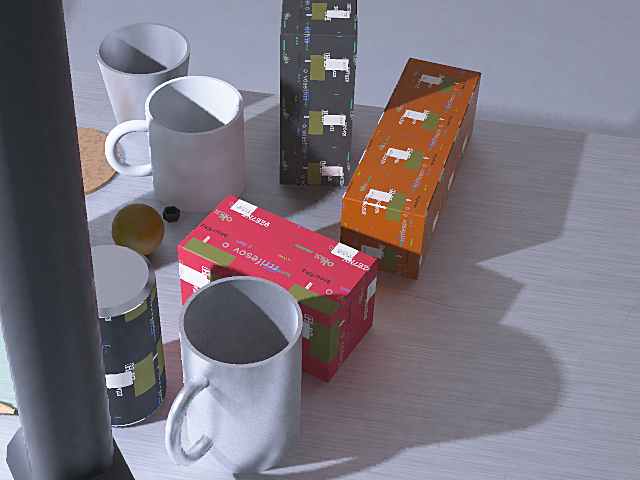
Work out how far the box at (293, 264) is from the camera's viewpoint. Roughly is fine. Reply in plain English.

That's 33 inches.

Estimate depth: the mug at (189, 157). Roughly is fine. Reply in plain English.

Approximately 37 inches.

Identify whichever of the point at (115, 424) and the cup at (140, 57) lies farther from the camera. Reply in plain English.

Probably the cup at (140, 57).

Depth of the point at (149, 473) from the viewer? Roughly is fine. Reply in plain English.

Roughly 31 inches from the viewpoint.

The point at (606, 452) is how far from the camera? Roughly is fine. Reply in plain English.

It's about 32 inches away.

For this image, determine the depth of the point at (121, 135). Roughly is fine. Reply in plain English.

It's roughly 37 inches from the lens.

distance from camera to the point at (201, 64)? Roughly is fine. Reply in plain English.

About 94 inches.

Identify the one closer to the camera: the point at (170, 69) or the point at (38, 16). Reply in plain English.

Looks like the point at (38, 16).

